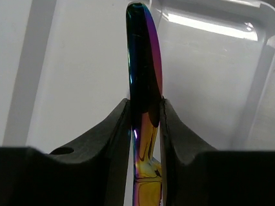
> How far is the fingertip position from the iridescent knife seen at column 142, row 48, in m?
0.041 metres
